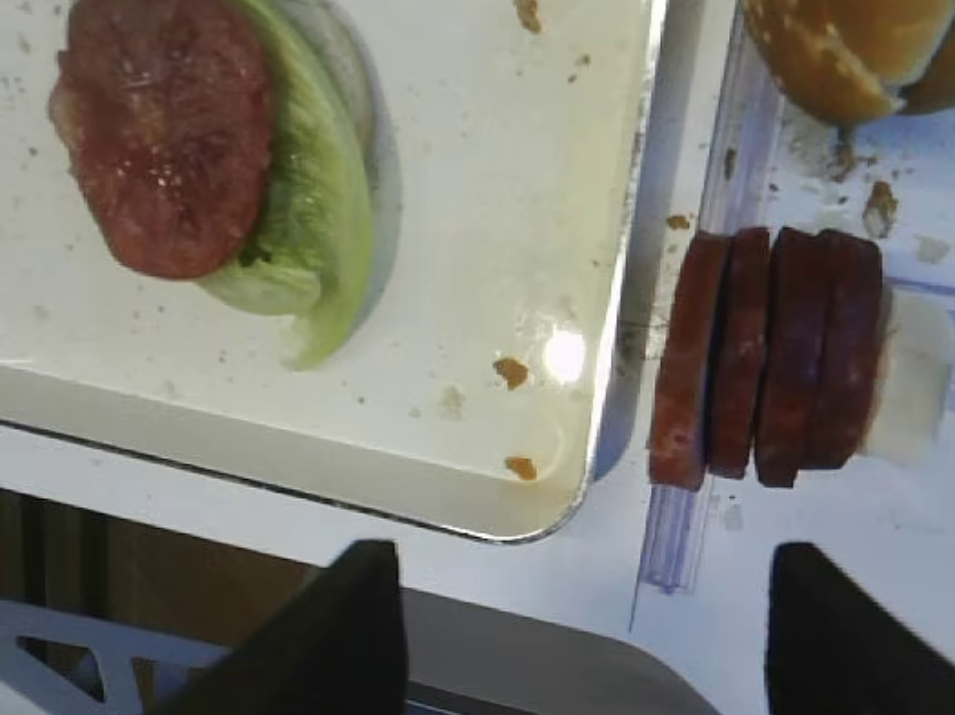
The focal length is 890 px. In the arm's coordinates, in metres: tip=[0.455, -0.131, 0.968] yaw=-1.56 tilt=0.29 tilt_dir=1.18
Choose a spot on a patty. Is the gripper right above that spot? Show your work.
Patty: pixel (164, 110)
Going straight down, the gripper lands at: (680, 427)
Gap right in the image ~ -0.151 m
Gap up in the image ~ 0.066 m
Image right, in the arm's axes = (cos(yaw), sin(yaw)) = (cos(-1.56), sin(-1.56)) = (0.011, -1.000)
Image up, in the arm's axes = (-sin(yaw), cos(yaw)) = (1.000, 0.011)
Move = gap right * image right + gap up * image up = -0.151 * (0.011, -1.000) + 0.066 * (1.000, 0.011) = (0.064, 0.152) m
Goal = tip + move = (0.455, -0.131) + (0.064, 0.152) = (0.519, 0.021) m
Distance to move = sqrt(0.064**2 + 0.152**2) = 0.165 m
Lined up (within 0.02 m)? 0.165 >= 0.02, so no
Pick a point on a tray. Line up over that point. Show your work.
Tray: pixel (512, 128)
Going straight down, the gripper lands at: (680, 427)
Gap right in the image ~ -0.064 m
Gap up in the image ~ 0.063 m
Image right, in the arm's axes = (cos(yaw), sin(yaw)) = (cos(-1.56), sin(-1.56)) = (0.011, -1.000)
Image up, in the arm's axes = (-sin(yaw), cos(yaw)) = (1.000, 0.011)
Move = gap right * image right + gap up * image up = -0.064 * (0.011, -1.000) + 0.063 * (1.000, 0.011) = (0.062, 0.065) m
Goal = tip + move = (0.455, -0.131) + (0.062, 0.065) = (0.517, -0.066) m
Distance to move = sqrt(0.062**2 + 0.065**2) = 0.090 m
Lined up before moving (within 0.02 m)? 0.090 >= 0.02, so no
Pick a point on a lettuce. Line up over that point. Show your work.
Lettuce: pixel (304, 261)
Going straight down, the gripper lands at: (680, 427)
Gap right in the image ~ -0.121 m
Gap up in the image ~ 0.023 m
Image right, in the arm's axes = (cos(yaw), sin(yaw)) = (cos(-1.56), sin(-1.56)) = (0.011, -1.000)
Image up, in the arm's axes = (-sin(yaw), cos(yaw)) = (1.000, 0.011)
Move = gap right * image right + gap up * image up = -0.121 * (0.011, -1.000) + 0.023 * (1.000, 0.011) = (0.022, 0.121) m
Goal = tip + move = (0.455, -0.131) + (0.022, 0.121) = (0.477, -0.010) m
Distance to move = sqrt(0.022**2 + 0.121**2) = 0.123 m
Lined up before moving (within 0.02 m)? 0.123 >= 0.02, so no
